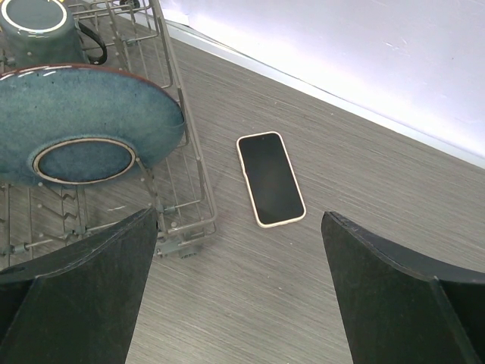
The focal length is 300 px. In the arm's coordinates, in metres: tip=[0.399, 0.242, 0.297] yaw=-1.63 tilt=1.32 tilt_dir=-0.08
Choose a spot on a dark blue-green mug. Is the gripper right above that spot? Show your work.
Dark blue-green mug: pixel (38, 31)
Where the gripper would land: (223, 282)
Gap right in the picture: about -0.243 m
Gap up in the picture: about 0.276 m
Picture right, in the arm's axes = (cos(yaw), sin(yaw)) = (cos(-1.63), sin(-1.63)) = (-0.059, -0.998)
Picture up, in the arm's axes = (-sin(yaw), cos(yaw)) = (0.998, -0.059)
Move = gap right * picture right + gap up * picture up = -0.243 * (-0.059, -0.998) + 0.276 * (0.998, -0.059) = (0.290, 0.226) m
Goal = tip + move = (0.399, 0.242) + (0.290, 0.226) = (0.689, 0.468) m
Distance to move = sqrt(0.290^2 + 0.226^2) = 0.368 m
Lined up (within 0.02 m)? 0.368 >= 0.02, so no
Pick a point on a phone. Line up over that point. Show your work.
Phone: pixel (270, 179)
Where the gripper would land: (223, 282)
Gap right in the picture: about 0.068 m
Gap up in the picture: about 0.149 m
Picture right, in the arm's axes = (cos(yaw), sin(yaw)) = (cos(-1.63), sin(-1.63)) = (-0.059, -0.998)
Picture up, in the arm's axes = (-sin(yaw), cos(yaw)) = (0.998, -0.059)
Move = gap right * picture right + gap up * picture up = 0.068 * (-0.059, -0.998) + 0.149 * (0.998, -0.059) = (0.145, -0.077) m
Goal = tip + move = (0.399, 0.242) + (0.145, -0.077) = (0.544, 0.165) m
Distance to move = sqrt(0.145^2 + (-0.077)^2) = 0.164 m
Lined up before moving (within 0.02 m)? 0.164 >= 0.02, so no
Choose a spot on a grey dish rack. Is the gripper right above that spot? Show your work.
Grey dish rack: pixel (190, 163)
Where the gripper would land: (223, 282)
Gap right in the picture: about -0.056 m
Gap up in the picture: about 0.175 m
Picture right, in the arm's axes = (cos(yaw), sin(yaw)) = (cos(-1.63), sin(-1.63)) = (-0.059, -0.998)
Picture up, in the arm's axes = (-sin(yaw), cos(yaw)) = (0.998, -0.059)
Move = gap right * picture right + gap up * picture up = -0.056 * (-0.059, -0.998) + 0.175 * (0.998, -0.059) = (0.178, 0.046) m
Goal = tip + move = (0.399, 0.242) + (0.178, 0.046) = (0.577, 0.288) m
Distance to move = sqrt(0.178^2 + 0.046^2) = 0.184 m
Lined up (within 0.02 m)? 0.184 >= 0.02, so no
